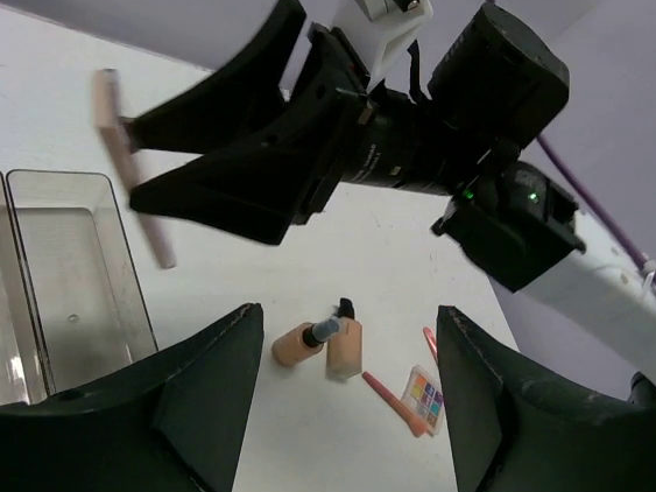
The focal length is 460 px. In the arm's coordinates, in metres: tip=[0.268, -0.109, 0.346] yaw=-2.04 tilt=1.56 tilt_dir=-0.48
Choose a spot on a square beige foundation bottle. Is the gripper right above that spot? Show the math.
Square beige foundation bottle: at (345, 345)
Going straight down, the gripper lands at: (80, 486)
Gap right in the image ≈ 0.226 m
Gap up in the image ≈ 0.185 m
Image right, in the arm's axes = (cos(yaw), sin(yaw)) = (cos(-2.04), sin(-2.04)) = (-0.452, -0.892)
Image up, in the arm's axes = (-sin(yaw), cos(yaw)) = (0.892, -0.452)
Move = gap right · image right + gap up · image up = 0.226 · (-0.452, -0.892) + 0.185 · (0.892, -0.452) = (0.063, -0.285) m
Target = tip + move = (0.268, -0.109) + (0.063, -0.285) = (0.331, -0.394) m
Length of the move = √(0.063² + (-0.285)²) = 0.292 m
Lined up (within 0.02 m)? 0.292 ≥ 0.02, so no
